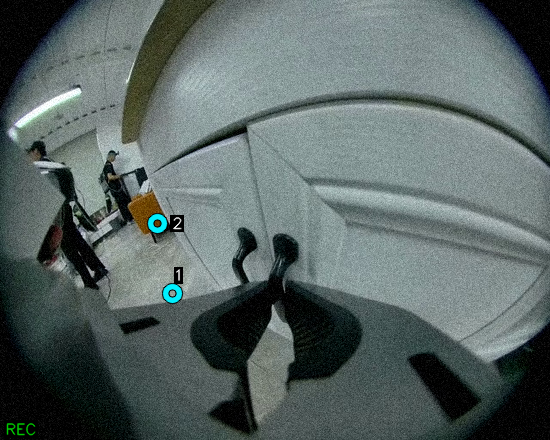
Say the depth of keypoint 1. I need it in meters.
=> 0.647 meters.
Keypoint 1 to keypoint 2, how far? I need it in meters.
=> 0.986 meters.
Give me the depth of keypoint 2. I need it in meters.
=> 1.196 meters.
